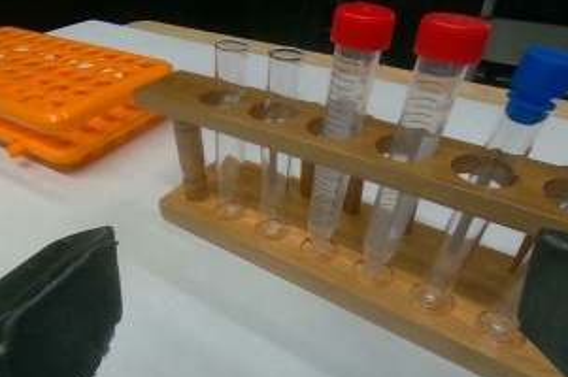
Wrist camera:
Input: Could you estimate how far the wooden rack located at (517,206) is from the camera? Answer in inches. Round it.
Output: 5 inches
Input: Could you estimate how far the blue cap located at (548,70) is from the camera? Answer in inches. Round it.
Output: 5 inches
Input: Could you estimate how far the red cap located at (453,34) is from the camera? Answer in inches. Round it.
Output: 5 inches
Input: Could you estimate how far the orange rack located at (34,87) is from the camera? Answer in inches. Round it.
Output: 12 inches
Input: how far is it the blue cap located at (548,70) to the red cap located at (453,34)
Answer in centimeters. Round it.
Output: 3 centimeters
